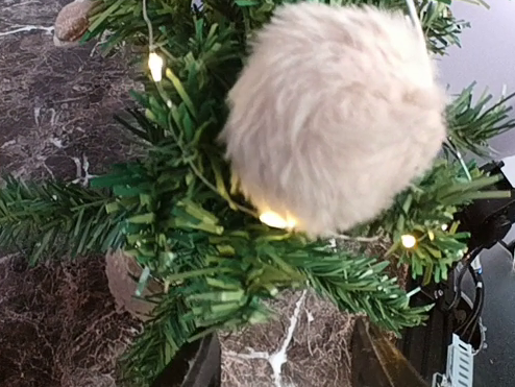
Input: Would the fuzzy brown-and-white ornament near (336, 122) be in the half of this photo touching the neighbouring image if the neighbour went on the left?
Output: no
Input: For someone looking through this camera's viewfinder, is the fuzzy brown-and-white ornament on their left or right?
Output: right
